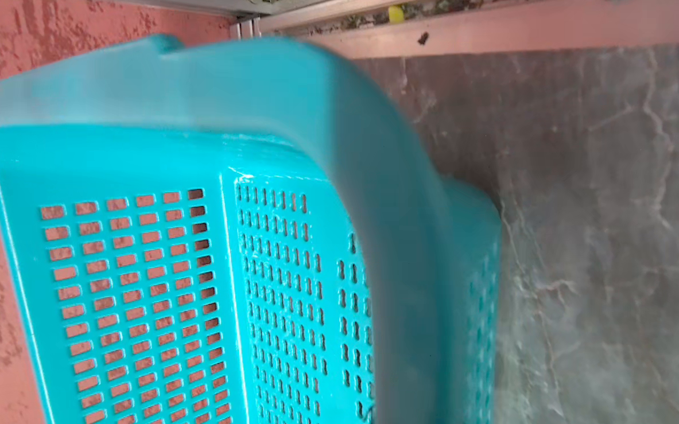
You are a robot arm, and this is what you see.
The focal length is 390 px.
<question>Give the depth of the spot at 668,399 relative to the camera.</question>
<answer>Approx. 10.0 cm.</answer>
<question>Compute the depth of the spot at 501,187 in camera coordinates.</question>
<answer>Approx. 13.9 cm.</answer>
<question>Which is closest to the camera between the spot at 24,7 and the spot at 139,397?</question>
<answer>The spot at 139,397.</answer>
